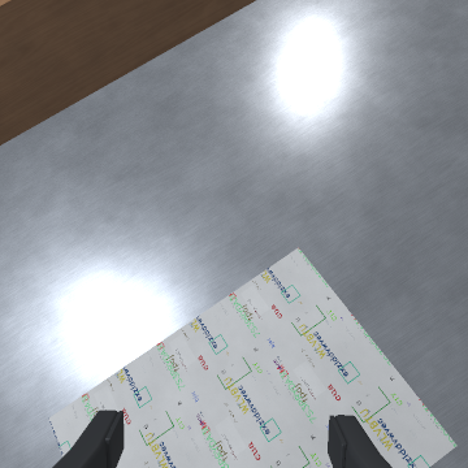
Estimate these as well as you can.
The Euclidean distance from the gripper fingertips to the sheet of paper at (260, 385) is 18cm.
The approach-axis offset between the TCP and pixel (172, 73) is 36cm.
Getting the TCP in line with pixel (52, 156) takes 23cm to the left and 14cm up.
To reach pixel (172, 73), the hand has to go left.
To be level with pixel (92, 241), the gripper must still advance 26cm.
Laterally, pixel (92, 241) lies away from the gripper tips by 15cm to the left.
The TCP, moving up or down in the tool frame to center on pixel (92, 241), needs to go 4cm up.
